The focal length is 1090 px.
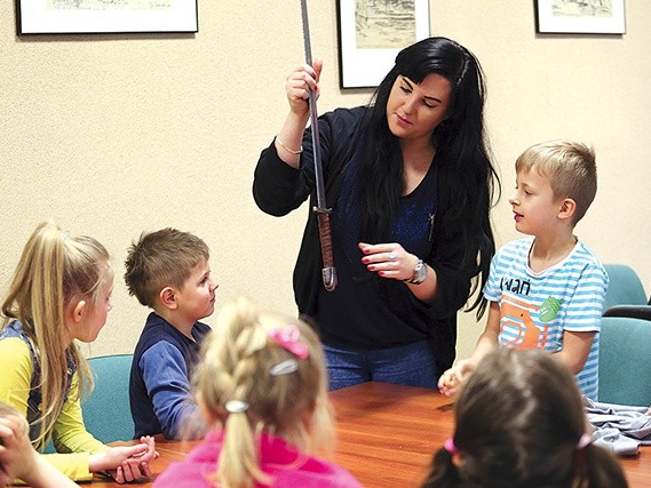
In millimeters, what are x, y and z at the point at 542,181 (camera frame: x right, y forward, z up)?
(546, 2748, 158)

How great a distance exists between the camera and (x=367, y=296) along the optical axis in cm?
275

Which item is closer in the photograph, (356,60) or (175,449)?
(175,449)

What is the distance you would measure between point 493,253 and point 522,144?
2.32 meters

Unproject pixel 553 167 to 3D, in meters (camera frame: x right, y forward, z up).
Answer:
(0.57, 2.74, 0.19)

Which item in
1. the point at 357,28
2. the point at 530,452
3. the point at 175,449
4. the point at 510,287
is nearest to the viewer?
the point at 530,452

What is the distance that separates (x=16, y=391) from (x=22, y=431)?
0.47 meters

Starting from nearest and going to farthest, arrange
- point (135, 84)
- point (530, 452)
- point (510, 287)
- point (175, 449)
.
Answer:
1. point (530, 452)
2. point (175, 449)
3. point (510, 287)
4. point (135, 84)

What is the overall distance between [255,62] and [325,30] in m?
0.39

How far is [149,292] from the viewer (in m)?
2.64

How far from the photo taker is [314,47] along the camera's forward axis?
161 inches

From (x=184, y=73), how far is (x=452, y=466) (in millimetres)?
2542

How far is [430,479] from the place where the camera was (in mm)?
1371

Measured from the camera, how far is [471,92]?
109 inches

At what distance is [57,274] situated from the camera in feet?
7.33

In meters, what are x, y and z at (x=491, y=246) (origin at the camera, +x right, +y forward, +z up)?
(0.42, 2.80, -0.01)

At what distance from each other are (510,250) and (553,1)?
267cm

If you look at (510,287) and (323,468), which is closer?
(323,468)

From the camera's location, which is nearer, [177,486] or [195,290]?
[177,486]

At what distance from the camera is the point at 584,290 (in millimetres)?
2561

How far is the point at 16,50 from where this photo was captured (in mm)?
3267

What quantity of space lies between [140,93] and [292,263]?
0.88 metres

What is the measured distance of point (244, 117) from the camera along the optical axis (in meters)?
3.85
